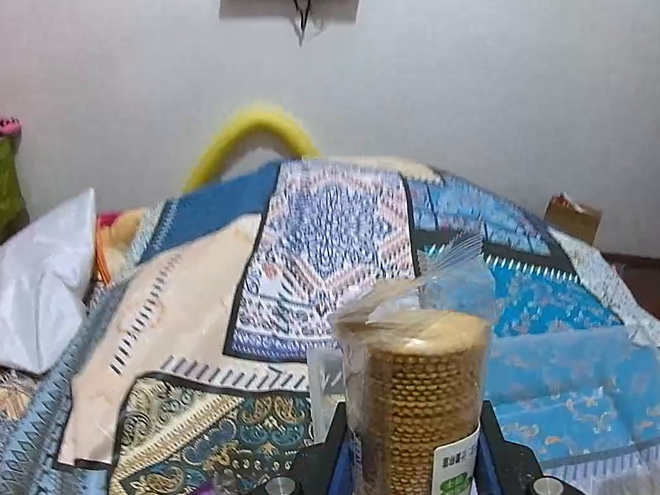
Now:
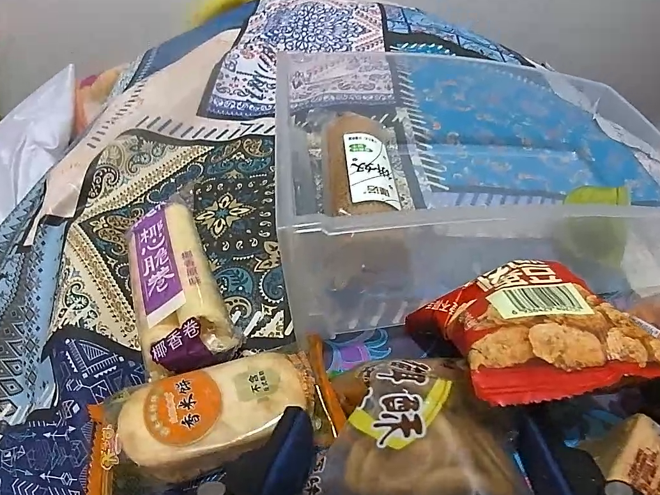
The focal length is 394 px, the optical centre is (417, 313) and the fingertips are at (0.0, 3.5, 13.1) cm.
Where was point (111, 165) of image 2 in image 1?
[141, 413]
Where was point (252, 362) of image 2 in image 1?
out of view
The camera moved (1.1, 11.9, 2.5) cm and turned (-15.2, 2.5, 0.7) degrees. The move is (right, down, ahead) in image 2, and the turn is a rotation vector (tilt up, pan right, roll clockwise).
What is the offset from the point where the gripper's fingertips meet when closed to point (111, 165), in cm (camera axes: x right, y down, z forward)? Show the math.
In image 1: (141, 413)
Lens distortion: too large to triangulate
Depth: about 20.2 cm
Right of the camera: about -21.8 cm
Down from the camera: about -10.6 cm
Offset = (right, down, depth) - fingertips = (-21.8, -10.6, 20.2) - (0.0, 3.5, 13.1) = (-21.8, -14.1, 7.1) cm
Between the fingers? no
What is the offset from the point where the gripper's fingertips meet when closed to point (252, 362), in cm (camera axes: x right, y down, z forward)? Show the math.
In image 1: out of view, so can't triangulate
Depth: about 13.0 cm
Right of the camera: about -5.8 cm
Down from the camera: about 1.7 cm
Offset = (right, down, depth) - fingertips = (-5.8, 1.7, 13.0) - (0.0, 3.5, 13.1) = (-5.8, -1.8, -0.1) cm
Between the fingers? no
